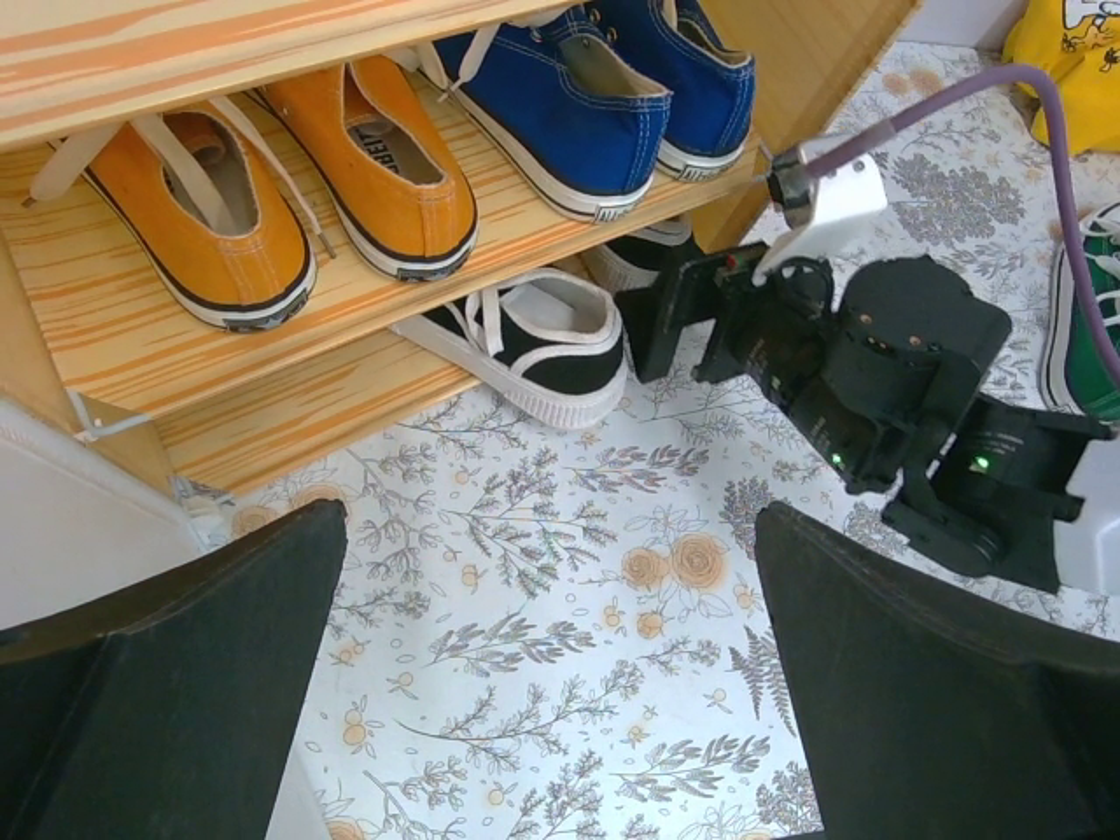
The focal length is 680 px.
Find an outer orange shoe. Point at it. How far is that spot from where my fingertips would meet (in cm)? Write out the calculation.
Where the fingertips would meet: pixel (546, 515), depth ≈ 14.9 cm
Outer orange shoe: pixel (398, 188), depth ≈ 28.4 cm
Forward = object depth − fingertip depth = 28.4 − 14.9 = 13.5 cm
Right of the fingertips ≈ -6.6 cm
Down from the fingertips ≈ -12.0 cm
Distance = √(forward² + right² + down²) = √(13.5² + (-6.6)² + (-12.0)²) = 19.2 cm
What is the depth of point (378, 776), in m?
0.40
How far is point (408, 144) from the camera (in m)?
0.32
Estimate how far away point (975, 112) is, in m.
0.70
